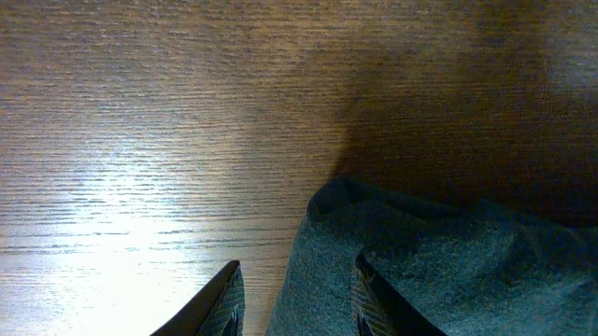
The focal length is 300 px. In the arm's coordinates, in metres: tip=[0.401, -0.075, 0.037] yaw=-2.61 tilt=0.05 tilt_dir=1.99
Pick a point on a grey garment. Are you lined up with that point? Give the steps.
Grey garment: pixel (491, 269)
Spot straight below the gripper: (298, 217)
Error right in the image ≈ 0.079 m
Error up in the image ≈ -0.020 m
Image right, in the arm's axes = (cos(yaw), sin(yaw)) = (cos(-2.61), sin(-2.61)) = (-0.862, -0.507)
Image up, in the arm's axes = (-sin(yaw), cos(yaw)) = (0.507, -0.862)
Move = error right × image right + error up × image up = 0.079 × (-0.862, -0.507) + (-0.020) × (0.507, -0.862) = (-0.078, -0.023) m
Goal = tip + move = (0.401, -0.075) + (-0.078, -0.023) = (0.323, -0.098) m
Length of the move = √((-0.078)² + (-0.023)²) = 0.081 m
Lined up (within 0.02 m)? 0.081 ≥ 0.02, so no
